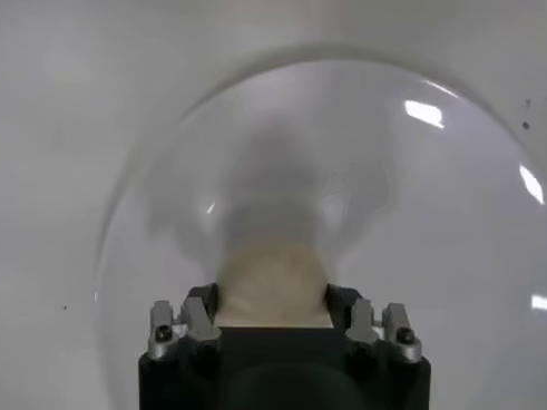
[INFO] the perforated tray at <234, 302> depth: not in frame
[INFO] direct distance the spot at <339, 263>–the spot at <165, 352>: 14.7 cm
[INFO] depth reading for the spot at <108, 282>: 22.6 cm
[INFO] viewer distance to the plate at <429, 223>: 26.1 cm
